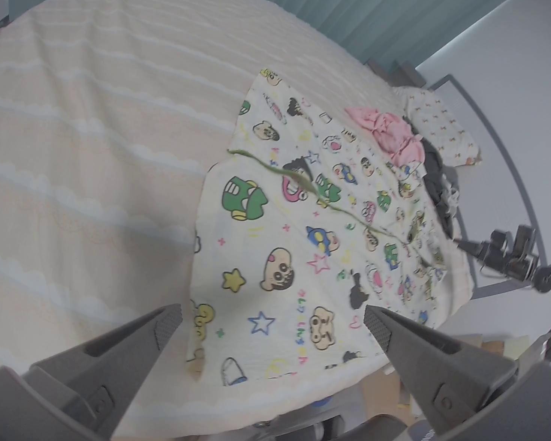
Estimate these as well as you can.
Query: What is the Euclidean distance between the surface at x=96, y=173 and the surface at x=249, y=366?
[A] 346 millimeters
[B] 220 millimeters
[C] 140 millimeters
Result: [B] 220 millimeters
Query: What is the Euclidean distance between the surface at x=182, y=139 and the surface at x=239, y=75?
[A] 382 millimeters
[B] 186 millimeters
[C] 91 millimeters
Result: [B] 186 millimeters
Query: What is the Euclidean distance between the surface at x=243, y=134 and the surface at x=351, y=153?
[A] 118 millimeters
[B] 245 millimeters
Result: [B] 245 millimeters
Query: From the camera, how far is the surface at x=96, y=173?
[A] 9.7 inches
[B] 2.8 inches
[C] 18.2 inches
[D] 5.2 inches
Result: [D] 5.2 inches
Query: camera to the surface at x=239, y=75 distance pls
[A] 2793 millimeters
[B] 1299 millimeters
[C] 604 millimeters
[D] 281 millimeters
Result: [D] 281 millimeters
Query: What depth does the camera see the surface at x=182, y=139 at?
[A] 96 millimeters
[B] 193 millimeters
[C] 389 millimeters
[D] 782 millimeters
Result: [B] 193 millimeters
